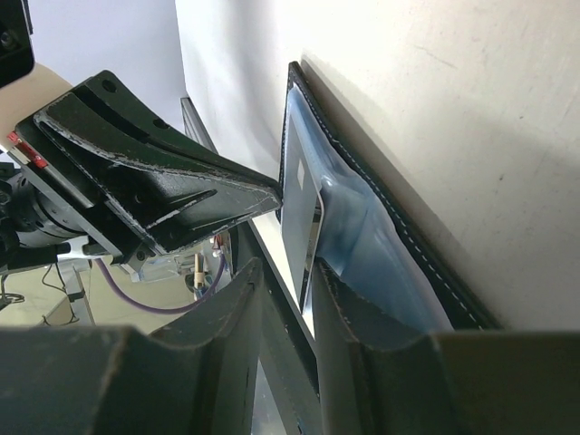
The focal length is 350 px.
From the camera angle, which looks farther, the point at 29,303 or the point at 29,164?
the point at 29,303

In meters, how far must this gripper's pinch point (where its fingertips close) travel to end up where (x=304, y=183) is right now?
0.035

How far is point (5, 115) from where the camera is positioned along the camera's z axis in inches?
6.76

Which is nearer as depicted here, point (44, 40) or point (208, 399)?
point (208, 399)

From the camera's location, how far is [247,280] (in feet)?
0.369

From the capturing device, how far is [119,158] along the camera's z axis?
0.568 feet

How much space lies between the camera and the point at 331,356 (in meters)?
0.083

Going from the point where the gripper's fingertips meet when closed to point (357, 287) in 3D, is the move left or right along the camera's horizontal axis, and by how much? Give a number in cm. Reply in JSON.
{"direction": "right", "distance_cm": 2.5}

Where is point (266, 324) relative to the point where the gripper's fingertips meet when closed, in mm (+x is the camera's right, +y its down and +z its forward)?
(-21, 77, 177)

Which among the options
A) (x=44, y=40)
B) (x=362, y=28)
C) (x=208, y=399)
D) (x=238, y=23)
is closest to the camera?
(x=208, y=399)

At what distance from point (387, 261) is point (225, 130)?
280 mm

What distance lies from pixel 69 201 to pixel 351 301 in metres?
0.165

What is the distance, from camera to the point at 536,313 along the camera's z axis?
0.077 m

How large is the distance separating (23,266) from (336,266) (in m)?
0.253

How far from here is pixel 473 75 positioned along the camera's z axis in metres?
0.080

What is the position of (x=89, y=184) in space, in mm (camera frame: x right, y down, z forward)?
(-105, -20, 183)

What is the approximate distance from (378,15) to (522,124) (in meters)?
0.059

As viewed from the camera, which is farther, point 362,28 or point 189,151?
point 189,151

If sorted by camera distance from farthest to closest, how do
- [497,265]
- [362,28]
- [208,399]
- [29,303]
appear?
[29,303] > [362,28] > [497,265] > [208,399]

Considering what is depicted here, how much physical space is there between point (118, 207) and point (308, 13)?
138 millimetres

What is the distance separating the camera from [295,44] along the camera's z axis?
0.541 feet

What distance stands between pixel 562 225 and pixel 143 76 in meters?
0.699

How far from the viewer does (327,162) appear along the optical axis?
0.131 metres

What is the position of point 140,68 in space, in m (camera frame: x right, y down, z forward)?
(-0.268, -0.273, 0.622)

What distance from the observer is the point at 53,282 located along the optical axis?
774 millimetres

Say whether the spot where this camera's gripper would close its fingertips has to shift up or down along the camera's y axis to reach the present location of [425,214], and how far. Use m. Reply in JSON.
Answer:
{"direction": "up", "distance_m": 0.020}

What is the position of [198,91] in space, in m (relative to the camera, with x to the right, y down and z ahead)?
(-0.122, -0.174, 0.466)
